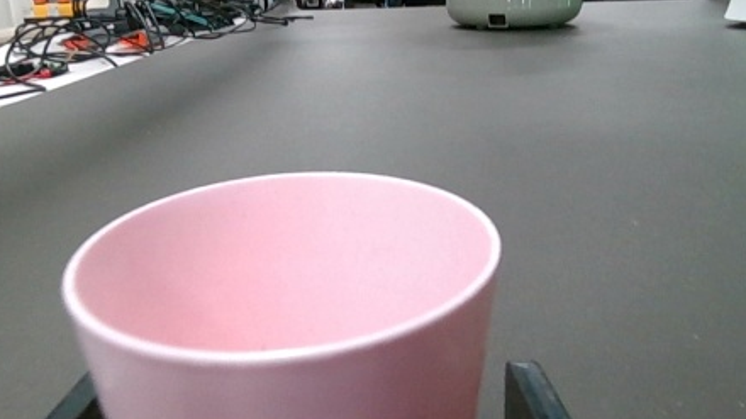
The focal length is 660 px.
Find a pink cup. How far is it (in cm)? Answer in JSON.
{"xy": [282, 329], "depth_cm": 15.1}
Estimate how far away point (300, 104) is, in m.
0.629
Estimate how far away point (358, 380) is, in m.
0.090
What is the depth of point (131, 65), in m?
0.939
